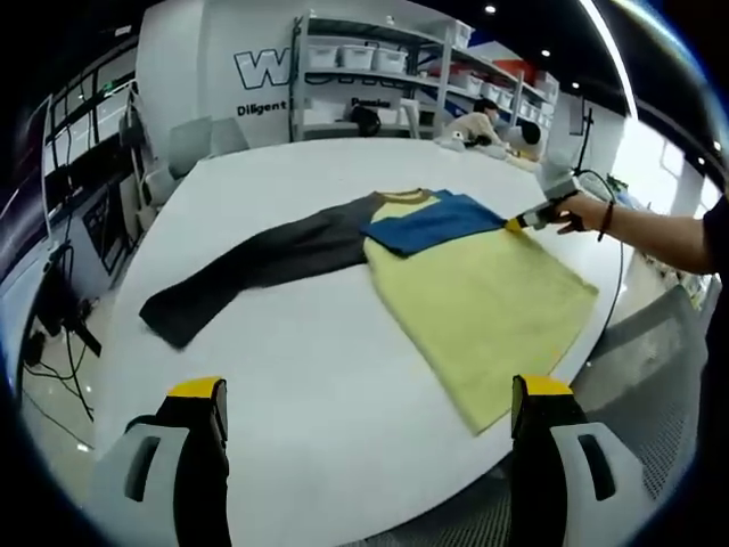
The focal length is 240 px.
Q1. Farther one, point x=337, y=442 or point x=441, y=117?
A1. Point x=441, y=117.

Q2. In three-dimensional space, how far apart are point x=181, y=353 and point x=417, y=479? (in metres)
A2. Around 0.249 m.

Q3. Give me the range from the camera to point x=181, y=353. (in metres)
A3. Around 0.185 m.

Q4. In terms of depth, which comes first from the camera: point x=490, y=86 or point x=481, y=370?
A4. Point x=481, y=370.

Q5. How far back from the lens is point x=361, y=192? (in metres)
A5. Around 0.500 m.

